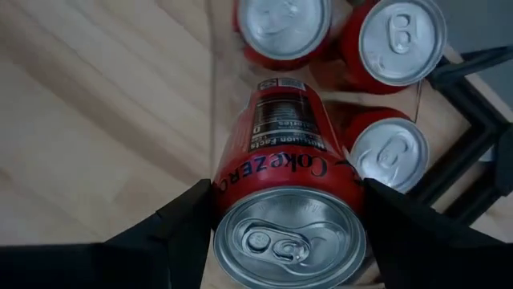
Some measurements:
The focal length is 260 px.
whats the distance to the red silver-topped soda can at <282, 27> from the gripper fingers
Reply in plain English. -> The gap between the jaw tips and the red silver-topped soda can at <282, 27> is about 10 centimetres.
